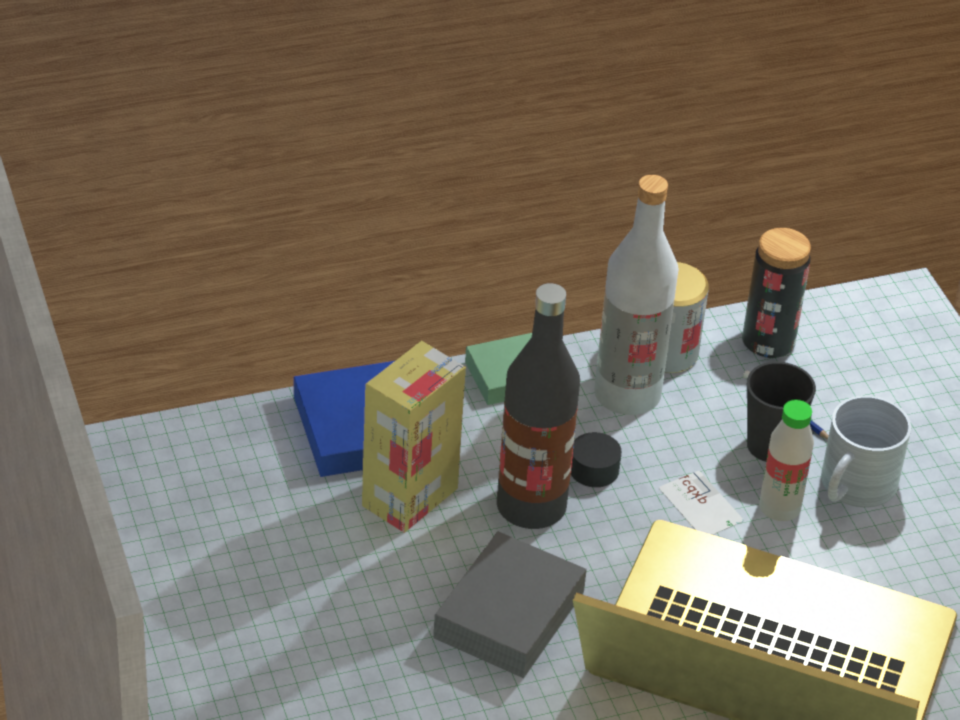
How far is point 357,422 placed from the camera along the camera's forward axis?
9.346 ft

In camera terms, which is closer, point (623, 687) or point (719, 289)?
point (623, 687)

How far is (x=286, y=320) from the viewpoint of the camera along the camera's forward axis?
4265 mm

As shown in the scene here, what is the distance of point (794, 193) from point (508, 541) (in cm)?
197.9

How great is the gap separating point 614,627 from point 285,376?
175.2 cm

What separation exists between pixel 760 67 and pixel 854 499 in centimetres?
212.5

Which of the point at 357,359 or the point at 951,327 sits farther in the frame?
the point at 357,359

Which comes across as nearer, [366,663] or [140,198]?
[366,663]

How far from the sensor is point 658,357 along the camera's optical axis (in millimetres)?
2880

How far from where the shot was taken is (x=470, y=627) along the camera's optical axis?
263.5 centimetres

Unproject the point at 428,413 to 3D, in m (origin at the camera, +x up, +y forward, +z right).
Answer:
(-0.055, 2.689, -0.053)

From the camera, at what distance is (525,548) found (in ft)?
8.918

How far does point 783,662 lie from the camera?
7.912 feet

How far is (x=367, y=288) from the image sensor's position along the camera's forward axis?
4333 mm

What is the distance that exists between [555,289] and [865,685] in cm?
51.1

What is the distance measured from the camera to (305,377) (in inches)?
114.03

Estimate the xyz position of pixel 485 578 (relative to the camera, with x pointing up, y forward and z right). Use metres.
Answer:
(-0.224, 2.685, 0.006)
